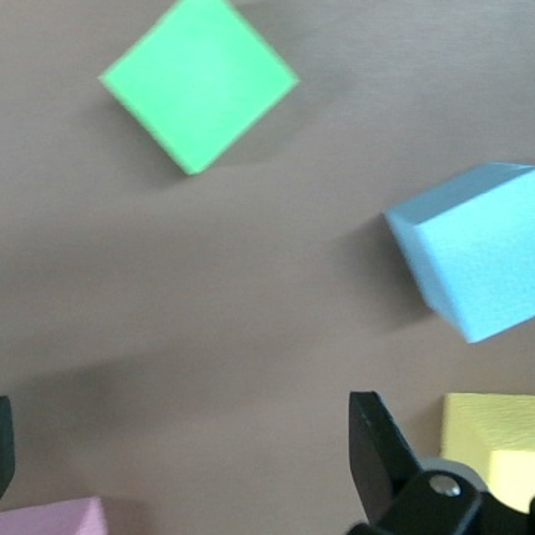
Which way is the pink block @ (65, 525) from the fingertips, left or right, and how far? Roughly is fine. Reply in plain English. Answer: 7 centimeters to the left.
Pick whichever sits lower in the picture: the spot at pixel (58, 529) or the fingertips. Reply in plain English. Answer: The spot at pixel (58, 529) is lower in the picture.
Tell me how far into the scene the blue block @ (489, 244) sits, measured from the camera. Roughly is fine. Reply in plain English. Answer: Its depth is about 25 centimeters.
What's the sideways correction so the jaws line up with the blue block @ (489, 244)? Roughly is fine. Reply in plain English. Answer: 13 centimeters to the right, more or less.
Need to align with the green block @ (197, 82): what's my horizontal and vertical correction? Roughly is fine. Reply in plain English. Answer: Translate 0 centimeters to the right and 10 centimeters up.
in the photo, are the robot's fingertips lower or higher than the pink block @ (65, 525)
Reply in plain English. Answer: The robot's fingertips are higher in the photo.
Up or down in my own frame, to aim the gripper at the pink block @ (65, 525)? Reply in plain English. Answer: In gripper coordinates, pointing straight at the pink block @ (65, 525) requires the gripper to move down.
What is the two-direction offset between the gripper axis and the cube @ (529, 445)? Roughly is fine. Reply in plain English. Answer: In gripper coordinates, pointing the fingers straight at the cube @ (529, 445) calls for a shift of 16 centimeters to the right and 7 centimeters down.
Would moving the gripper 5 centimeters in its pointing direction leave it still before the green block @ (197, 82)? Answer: yes
